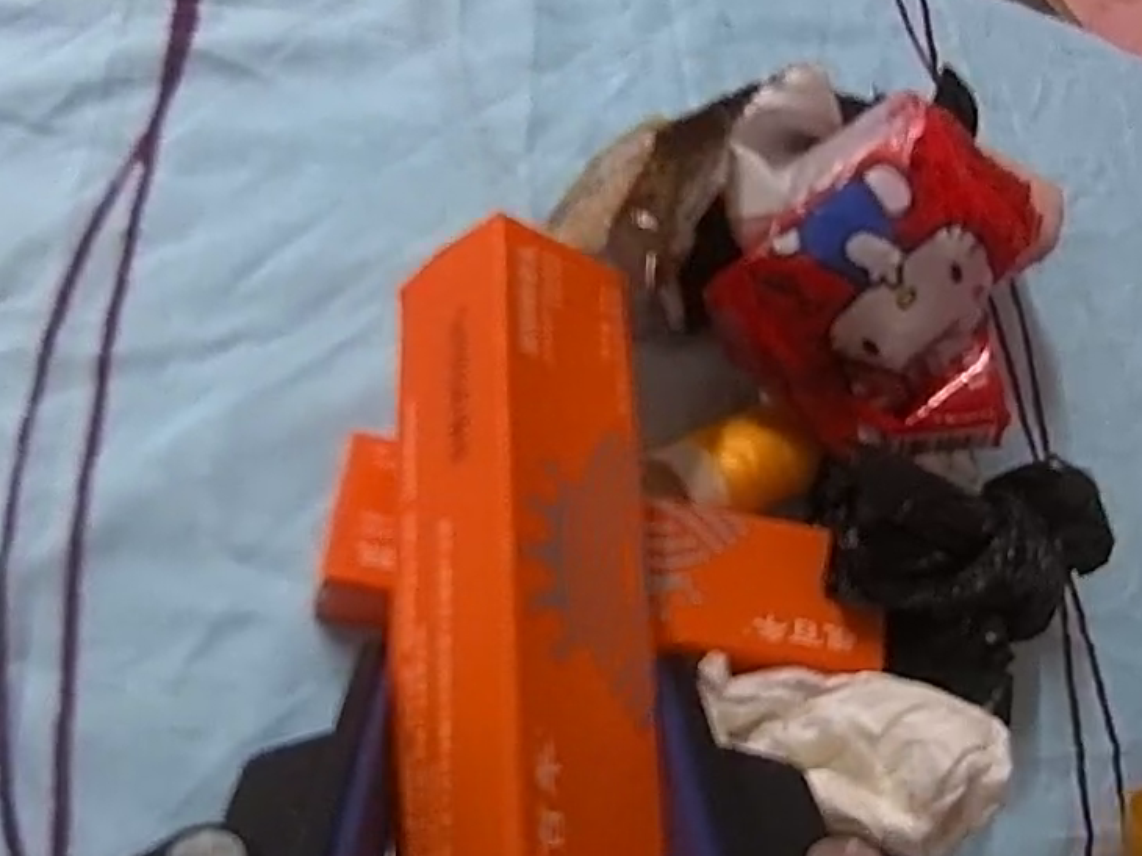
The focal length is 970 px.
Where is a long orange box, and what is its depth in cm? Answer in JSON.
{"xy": [527, 839], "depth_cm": 9.3}
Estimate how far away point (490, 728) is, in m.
0.097
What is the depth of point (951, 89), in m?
0.188
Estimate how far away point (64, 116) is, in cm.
17.3
